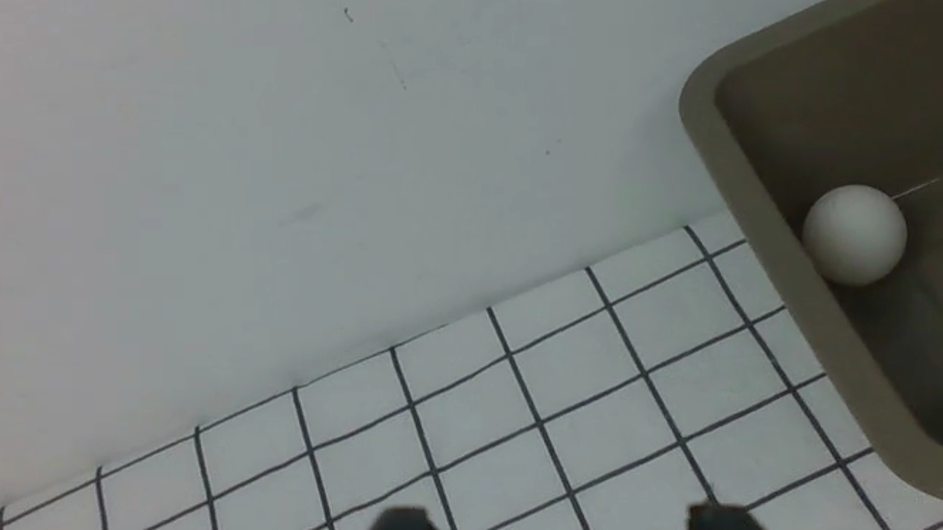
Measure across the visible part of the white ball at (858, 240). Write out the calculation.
Actual size ≈ 3.9 cm
Edges: (830, 191), (880, 277)
Size in the image = √((880 − 830)² + (277 − 191)²) = 99 px
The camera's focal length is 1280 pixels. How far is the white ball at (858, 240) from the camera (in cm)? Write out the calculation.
Distance from the camera = focal length × actual size ÷ size in the image = 1280 × 3.9 ÷ 99 = 50.4 cm
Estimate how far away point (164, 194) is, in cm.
50.4
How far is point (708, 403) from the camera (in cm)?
51.1
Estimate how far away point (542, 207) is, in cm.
55.7
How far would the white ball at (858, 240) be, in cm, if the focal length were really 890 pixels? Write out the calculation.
Distance from the camera = focal length × actual size ÷ size in the image = 890 × 3.9 ÷ 99 = 35.1 cm
